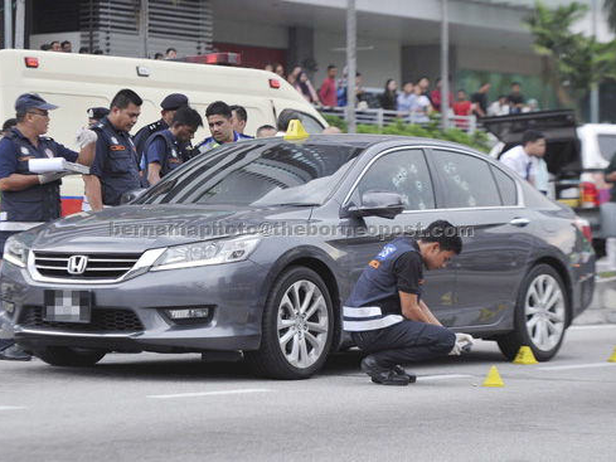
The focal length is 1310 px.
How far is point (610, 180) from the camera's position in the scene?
1863 cm

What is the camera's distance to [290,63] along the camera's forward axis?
39.1m

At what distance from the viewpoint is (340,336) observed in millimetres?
8894

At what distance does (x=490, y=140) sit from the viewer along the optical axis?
109ft

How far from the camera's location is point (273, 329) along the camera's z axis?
8311 millimetres

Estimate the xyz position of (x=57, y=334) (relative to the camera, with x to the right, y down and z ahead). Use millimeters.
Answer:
(-1575, 649, 8208)

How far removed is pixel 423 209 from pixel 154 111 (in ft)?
20.8

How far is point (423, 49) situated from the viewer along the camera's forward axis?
45.0m

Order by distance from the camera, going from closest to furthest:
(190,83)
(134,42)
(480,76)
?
(190,83)
(134,42)
(480,76)

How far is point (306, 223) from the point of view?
870cm

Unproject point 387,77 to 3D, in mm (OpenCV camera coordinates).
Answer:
(2680, -5191, 44254)

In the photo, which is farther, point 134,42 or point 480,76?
point 480,76

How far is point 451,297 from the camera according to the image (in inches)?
386

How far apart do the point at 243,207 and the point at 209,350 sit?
3.80ft

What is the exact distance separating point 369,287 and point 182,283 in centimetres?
132

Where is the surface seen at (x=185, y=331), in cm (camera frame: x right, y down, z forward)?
(-76, 62, 809)

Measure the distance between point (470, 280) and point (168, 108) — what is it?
3.60 m

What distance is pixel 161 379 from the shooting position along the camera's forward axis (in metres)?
8.64

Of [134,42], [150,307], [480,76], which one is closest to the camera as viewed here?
[150,307]

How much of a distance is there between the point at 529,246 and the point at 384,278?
234cm

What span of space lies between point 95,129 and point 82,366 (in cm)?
225

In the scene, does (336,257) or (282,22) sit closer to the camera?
(336,257)

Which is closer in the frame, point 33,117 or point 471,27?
point 33,117
